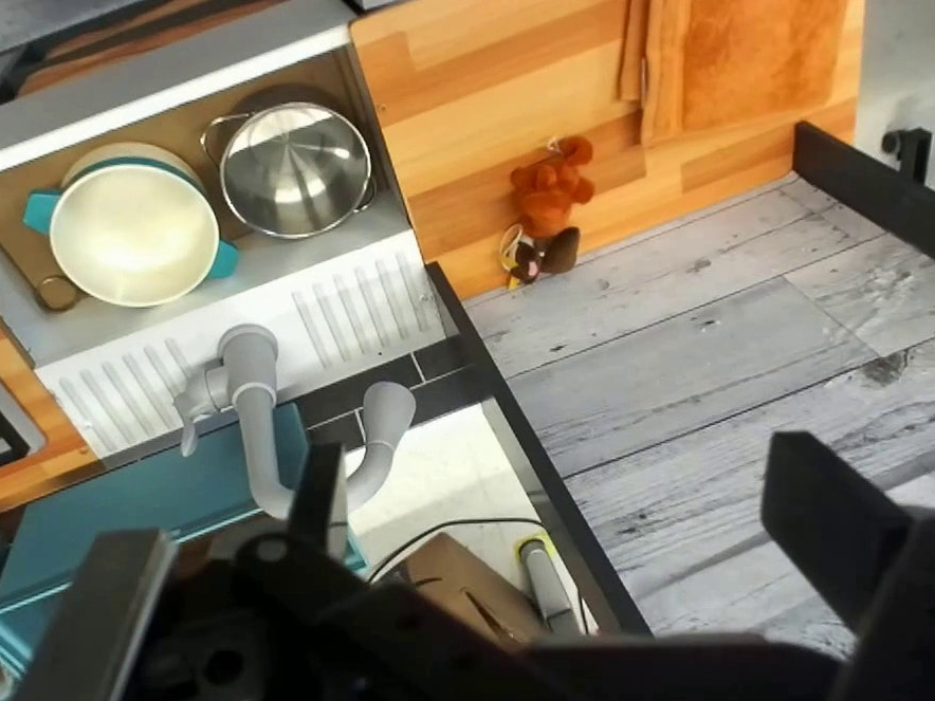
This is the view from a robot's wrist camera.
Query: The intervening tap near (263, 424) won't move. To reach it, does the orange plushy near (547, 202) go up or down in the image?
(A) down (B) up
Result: A
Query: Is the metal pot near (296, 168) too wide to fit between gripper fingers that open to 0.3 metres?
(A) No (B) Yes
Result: A
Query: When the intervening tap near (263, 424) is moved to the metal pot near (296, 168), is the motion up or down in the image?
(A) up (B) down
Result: A
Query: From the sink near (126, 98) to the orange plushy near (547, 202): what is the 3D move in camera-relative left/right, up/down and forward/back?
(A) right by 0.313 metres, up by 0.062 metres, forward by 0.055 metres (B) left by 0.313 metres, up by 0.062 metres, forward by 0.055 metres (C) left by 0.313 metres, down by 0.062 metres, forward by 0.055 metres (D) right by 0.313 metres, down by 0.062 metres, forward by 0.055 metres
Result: D
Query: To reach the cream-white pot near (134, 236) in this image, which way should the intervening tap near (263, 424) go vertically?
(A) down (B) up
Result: B
